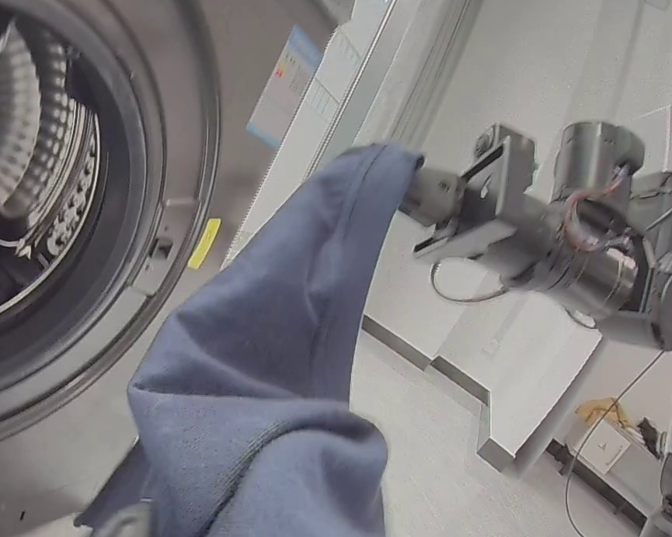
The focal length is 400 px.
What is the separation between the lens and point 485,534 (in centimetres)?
113.6

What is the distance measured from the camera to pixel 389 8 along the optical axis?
1983mm

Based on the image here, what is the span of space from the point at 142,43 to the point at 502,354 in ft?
8.87

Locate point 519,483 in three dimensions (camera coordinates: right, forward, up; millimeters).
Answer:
(873, 1693, -910)

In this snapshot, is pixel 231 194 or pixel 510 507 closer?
pixel 231 194

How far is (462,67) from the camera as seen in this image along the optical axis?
244.7cm

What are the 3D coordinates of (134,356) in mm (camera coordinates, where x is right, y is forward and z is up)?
(-210, 384, -95)

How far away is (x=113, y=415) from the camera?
40.4 centimetres

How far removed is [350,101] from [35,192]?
181.5 cm

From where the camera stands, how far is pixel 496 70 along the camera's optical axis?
7.854 ft

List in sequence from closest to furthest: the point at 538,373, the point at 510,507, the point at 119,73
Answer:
1. the point at 119,73
2. the point at 510,507
3. the point at 538,373

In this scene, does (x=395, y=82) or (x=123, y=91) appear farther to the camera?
(x=395, y=82)

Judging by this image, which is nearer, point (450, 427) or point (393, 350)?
point (450, 427)

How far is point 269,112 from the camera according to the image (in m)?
0.38

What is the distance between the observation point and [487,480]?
1.52m

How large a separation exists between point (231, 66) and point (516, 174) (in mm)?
228

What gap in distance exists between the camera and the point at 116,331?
0.35 metres

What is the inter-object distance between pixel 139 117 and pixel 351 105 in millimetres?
1936

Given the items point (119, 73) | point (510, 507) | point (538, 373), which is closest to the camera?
point (119, 73)

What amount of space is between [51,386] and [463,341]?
2.61 m

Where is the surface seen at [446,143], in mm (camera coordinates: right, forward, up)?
(690, 2496, 741)

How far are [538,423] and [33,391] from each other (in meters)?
1.86

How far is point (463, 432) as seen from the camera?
1.89m
